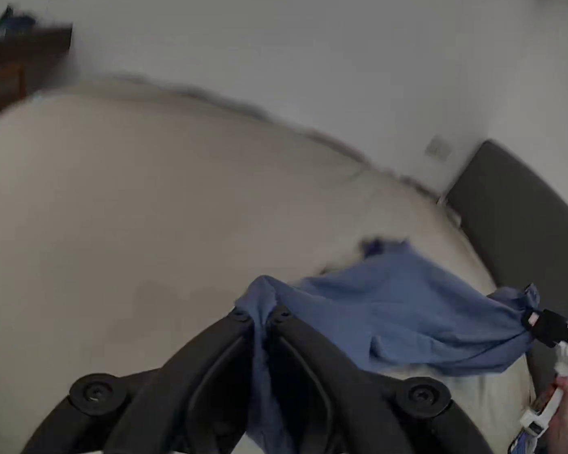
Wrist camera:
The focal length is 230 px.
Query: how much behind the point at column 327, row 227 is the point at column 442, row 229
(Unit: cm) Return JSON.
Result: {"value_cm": 32.5}
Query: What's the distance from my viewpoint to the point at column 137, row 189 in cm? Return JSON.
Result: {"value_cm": 32.7}
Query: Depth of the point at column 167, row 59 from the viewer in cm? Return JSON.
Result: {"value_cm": 70.3}
